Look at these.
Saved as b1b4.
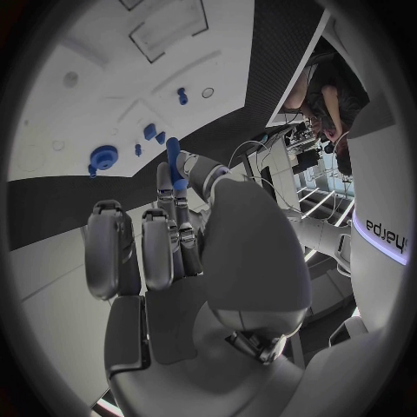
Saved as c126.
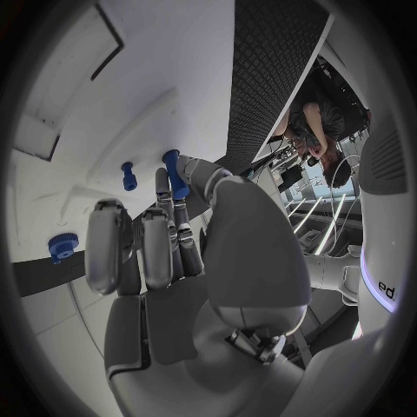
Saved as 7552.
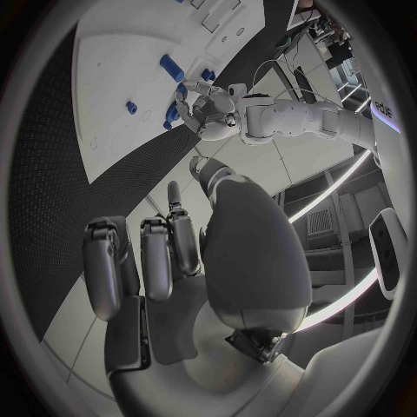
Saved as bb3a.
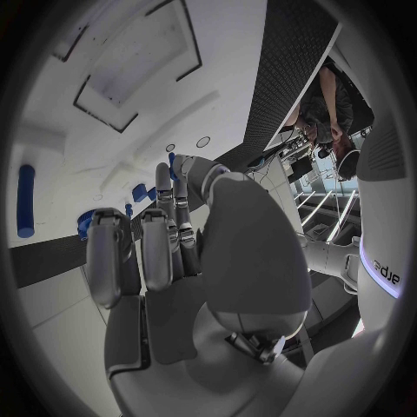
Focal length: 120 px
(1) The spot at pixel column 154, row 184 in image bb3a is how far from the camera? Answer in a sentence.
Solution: From where the picture was taken, the spot at pixel column 154, row 184 in image bb3a is about 20.4 cm away.
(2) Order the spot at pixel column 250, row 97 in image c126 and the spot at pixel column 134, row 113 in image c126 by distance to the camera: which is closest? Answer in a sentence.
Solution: Of the spot at pixel column 134, row 113 in image c126 and the spot at pixel column 250, row 97 in image c126, the one nearer the lens is the spot at pixel column 134, row 113 in image c126.
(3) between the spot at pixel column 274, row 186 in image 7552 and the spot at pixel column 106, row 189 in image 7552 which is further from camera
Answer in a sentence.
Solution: Of the pair the spot at pixel column 274, row 186 in image 7552 and the spot at pixel column 106, row 189 in image 7552, the one farther out is the spot at pixel column 274, row 186 in image 7552.
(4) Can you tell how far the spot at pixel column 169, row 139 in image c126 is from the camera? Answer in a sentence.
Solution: The spot at pixel column 169, row 139 in image c126 has a depth from the camera of 10.9 cm.
